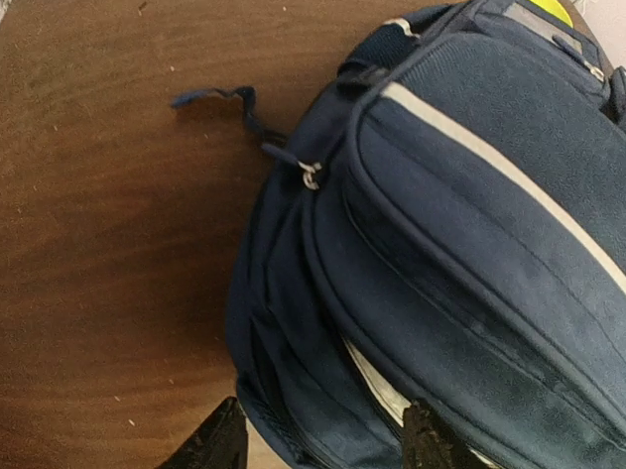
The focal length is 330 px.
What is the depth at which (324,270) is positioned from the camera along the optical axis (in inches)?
4.77

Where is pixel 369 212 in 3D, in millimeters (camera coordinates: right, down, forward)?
(20, -8, 114)

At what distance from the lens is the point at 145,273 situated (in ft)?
0.779

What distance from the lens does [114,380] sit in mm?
214

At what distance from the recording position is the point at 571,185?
11.2cm

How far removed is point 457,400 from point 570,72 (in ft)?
0.679

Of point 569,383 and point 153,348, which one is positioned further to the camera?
point 153,348

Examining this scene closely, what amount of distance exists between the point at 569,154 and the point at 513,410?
0.374ft

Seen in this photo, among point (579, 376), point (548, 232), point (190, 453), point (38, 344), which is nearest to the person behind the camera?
point (190, 453)

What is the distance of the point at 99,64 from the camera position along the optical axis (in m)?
0.270

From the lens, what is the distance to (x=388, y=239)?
112 millimetres

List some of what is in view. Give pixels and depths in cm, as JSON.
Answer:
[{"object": "table", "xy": [114, 243], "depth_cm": 23.8}, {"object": "bag", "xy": [471, 243], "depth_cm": 10.0}]

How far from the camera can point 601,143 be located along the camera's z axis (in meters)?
0.125

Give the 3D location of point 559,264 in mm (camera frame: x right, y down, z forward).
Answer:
(89, 10, 97)

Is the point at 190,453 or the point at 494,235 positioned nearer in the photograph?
the point at 190,453

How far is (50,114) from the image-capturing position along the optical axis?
0.822 ft

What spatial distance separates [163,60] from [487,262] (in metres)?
0.332

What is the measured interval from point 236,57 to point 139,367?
29.3 cm
